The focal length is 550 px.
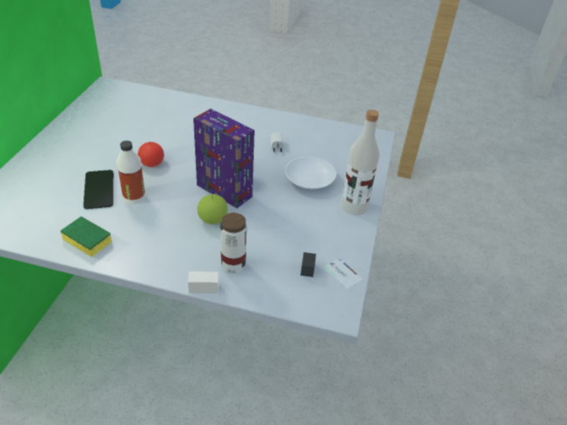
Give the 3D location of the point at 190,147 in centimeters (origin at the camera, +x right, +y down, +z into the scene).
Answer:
(-28.7, -19.9, 168.7)

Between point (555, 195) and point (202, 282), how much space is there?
6.808 ft

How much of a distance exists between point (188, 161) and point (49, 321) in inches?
32.15

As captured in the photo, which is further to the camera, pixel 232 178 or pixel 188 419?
pixel 188 419

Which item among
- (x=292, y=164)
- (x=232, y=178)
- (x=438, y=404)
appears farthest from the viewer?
(x=438, y=404)

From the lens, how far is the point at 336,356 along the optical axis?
6.231 ft

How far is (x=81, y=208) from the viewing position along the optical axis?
1452mm

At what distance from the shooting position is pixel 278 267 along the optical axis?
1340 millimetres

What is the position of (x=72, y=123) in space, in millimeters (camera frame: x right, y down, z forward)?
(-671, -284, 1745)

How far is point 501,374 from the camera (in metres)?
1.89

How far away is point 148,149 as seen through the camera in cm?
155.7

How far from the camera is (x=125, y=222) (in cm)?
142.5

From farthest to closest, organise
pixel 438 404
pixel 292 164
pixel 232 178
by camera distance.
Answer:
1. pixel 438 404
2. pixel 292 164
3. pixel 232 178

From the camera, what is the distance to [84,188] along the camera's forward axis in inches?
59.13

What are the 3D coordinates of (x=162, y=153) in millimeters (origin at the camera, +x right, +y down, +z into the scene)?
(-349, -171, 1580)

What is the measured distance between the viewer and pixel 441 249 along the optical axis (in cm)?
232.8

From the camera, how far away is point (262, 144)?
172.5 cm

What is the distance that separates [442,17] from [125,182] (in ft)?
4.72

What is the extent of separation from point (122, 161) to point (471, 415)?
52.41 inches

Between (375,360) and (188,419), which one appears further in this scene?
(375,360)

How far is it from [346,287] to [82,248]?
2.108 feet

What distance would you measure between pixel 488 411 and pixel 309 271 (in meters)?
0.91
